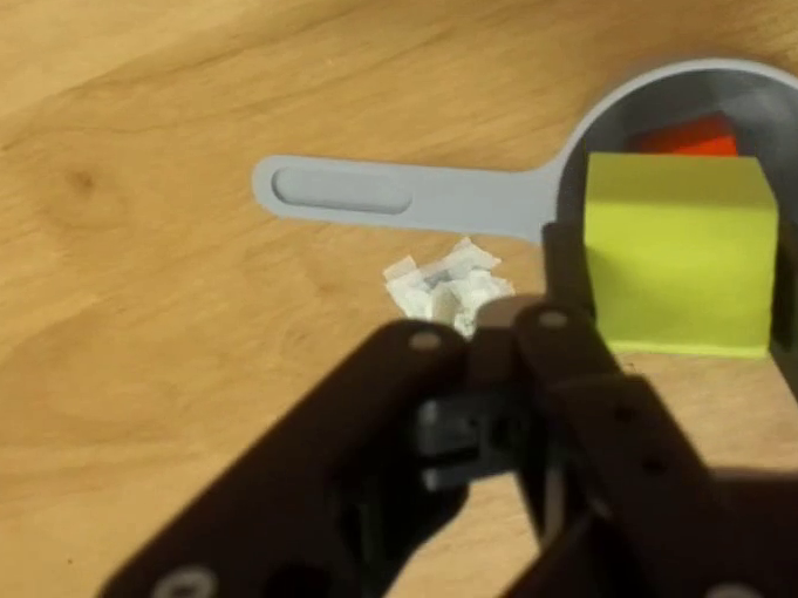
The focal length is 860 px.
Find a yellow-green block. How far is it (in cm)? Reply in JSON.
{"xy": [680, 209], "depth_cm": 15.4}
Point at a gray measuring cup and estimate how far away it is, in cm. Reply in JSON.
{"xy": [503, 203], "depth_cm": 23.5}
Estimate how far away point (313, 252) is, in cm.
31.2
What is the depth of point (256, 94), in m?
0.293
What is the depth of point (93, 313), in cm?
33.0
